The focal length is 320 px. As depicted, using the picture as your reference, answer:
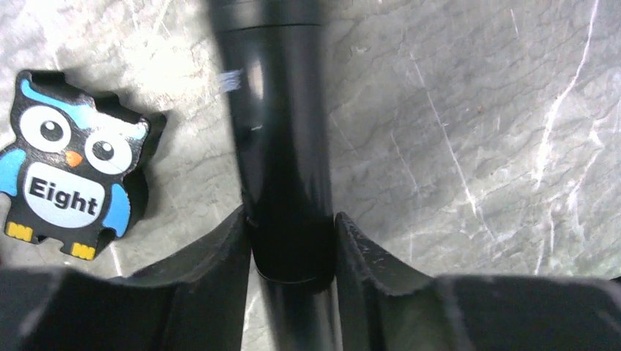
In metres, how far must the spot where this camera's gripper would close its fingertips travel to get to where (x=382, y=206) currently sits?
0.043

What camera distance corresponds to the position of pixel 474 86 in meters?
0.143

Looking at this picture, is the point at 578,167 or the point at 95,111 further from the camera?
the point at 578,167

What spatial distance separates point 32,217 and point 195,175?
65 mm

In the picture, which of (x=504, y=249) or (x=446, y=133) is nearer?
(x=446, y=133)

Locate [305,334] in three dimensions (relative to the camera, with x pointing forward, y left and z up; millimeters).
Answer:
(133, 2, -67)

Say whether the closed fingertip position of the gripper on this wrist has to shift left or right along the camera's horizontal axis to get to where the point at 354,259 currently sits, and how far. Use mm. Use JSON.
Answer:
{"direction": "right", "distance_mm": 18}

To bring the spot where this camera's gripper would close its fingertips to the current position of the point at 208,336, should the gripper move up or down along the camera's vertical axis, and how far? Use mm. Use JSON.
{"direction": "down", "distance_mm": 19}

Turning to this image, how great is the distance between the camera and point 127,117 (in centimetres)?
12.3

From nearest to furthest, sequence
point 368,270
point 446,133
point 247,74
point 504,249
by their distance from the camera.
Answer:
point 368,270 < point 247,74 < point 446,133 < point 504,249

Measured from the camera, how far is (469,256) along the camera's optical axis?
6.74 inches

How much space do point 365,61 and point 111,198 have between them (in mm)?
120

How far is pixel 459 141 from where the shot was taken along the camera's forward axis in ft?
0.494

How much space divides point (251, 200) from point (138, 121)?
55mm

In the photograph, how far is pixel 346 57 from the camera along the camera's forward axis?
135 mm

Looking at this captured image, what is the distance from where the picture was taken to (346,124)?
0.144 meters

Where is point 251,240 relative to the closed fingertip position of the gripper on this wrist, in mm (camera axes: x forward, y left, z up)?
(-25, 17, -7)

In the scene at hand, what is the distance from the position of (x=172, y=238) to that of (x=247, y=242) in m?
0.058

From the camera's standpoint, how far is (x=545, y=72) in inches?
5.67

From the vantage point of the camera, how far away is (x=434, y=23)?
13.4 centimetres

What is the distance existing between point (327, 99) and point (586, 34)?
119 mm

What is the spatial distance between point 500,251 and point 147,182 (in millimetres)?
186

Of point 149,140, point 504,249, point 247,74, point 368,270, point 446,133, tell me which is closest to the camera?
point 368,270

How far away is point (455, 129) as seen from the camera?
0.149 m

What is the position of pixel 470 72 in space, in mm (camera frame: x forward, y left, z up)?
(141, -72, 47)

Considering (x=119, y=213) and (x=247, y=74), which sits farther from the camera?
(x=119, y=213)

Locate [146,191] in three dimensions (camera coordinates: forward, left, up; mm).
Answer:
(144, 75, -6)
